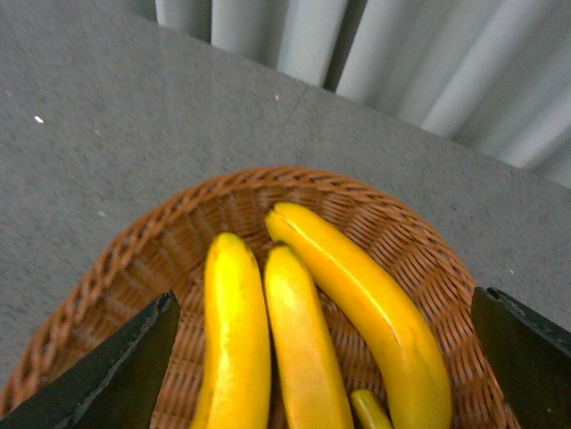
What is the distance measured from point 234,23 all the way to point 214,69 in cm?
6.2

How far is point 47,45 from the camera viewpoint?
39.2cm

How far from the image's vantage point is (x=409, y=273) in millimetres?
267

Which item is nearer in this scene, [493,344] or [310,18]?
[493,344]

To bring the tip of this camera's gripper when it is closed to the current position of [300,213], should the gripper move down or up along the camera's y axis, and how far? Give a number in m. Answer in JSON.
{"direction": "up", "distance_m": 0.027}

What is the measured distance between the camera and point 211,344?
20.9 cm

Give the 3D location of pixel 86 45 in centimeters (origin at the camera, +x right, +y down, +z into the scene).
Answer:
(-22.9, -20.0, 40.4)

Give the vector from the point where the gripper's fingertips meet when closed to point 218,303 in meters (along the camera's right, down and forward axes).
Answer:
(-0.050, 0.029, 0.118)

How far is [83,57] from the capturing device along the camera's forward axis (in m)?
0.392

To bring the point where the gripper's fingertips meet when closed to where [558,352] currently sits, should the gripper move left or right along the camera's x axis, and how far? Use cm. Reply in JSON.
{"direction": "right", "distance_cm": 4.8}

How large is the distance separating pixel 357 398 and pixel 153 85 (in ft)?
1.187

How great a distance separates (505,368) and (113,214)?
0.935 ft

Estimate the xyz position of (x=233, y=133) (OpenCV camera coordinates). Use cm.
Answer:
(-5.5, -8.8, 36.8)

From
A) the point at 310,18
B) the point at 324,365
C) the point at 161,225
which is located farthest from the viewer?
the point at 310,18

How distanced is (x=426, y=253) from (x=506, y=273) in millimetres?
140

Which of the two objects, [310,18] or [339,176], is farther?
[310,18]

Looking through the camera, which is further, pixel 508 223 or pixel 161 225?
pixel 508 223

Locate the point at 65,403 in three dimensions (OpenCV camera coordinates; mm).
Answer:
(-39, 32, 62)

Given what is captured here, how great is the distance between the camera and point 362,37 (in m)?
0.388

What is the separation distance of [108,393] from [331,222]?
0.738 feet

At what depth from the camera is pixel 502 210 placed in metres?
0.384

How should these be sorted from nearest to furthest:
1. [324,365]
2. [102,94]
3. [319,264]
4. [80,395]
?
[80,395], [324,365], [319,264], [102,94]

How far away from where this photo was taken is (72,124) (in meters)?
0.335

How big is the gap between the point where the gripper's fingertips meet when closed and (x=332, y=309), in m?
0.175

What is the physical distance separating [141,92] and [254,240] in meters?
0.221

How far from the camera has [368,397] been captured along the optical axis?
0.222 m

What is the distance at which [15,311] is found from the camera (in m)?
0.237
